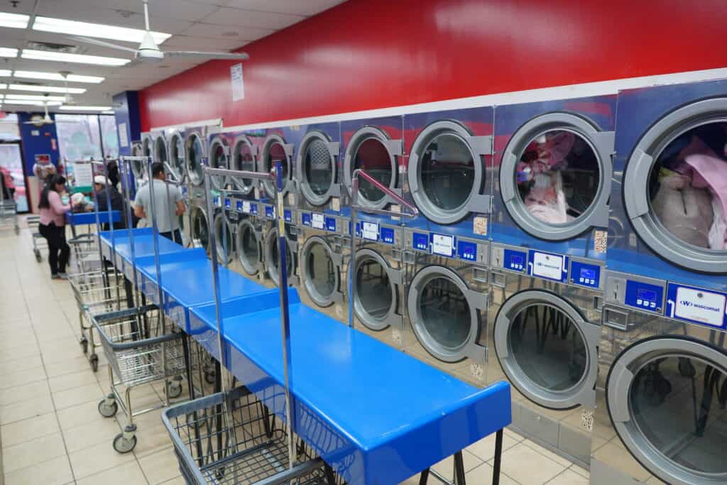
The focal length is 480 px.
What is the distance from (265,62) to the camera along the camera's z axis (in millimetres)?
5707

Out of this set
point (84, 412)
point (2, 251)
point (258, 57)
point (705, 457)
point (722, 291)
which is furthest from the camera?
point (2, 251)

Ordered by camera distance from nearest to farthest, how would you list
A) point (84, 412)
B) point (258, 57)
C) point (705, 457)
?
point (705, 457), point (84, 412), point (258, 57)

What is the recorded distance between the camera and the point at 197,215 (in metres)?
6.56

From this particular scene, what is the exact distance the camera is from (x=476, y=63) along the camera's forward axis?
3.33 metres

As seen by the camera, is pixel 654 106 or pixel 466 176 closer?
pixel 654 106

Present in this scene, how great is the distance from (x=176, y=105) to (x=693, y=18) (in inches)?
318

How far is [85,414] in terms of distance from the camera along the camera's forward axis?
341cm

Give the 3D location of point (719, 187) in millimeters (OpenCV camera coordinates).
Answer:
(1419, -221, 1896)

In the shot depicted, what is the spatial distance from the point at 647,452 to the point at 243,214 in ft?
14.5

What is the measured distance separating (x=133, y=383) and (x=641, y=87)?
10.2 ft

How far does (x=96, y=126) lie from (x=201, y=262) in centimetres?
1470

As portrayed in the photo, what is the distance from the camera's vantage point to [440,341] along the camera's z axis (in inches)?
135

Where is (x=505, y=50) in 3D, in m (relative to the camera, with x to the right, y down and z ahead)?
(0.93, -1.26, 3.12)

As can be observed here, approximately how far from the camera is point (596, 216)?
7.59 ft

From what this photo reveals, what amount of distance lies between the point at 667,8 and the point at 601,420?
2.04 metres

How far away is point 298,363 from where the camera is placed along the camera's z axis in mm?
1799

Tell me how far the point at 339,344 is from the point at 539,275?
1.25 meters

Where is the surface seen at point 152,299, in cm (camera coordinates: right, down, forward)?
(-138, 37, 312)

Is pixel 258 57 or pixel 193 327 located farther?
pixel 258 57

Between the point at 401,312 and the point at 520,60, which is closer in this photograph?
the point at 520,60

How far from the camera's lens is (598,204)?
2.30 metres

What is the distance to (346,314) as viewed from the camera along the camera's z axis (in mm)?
4141
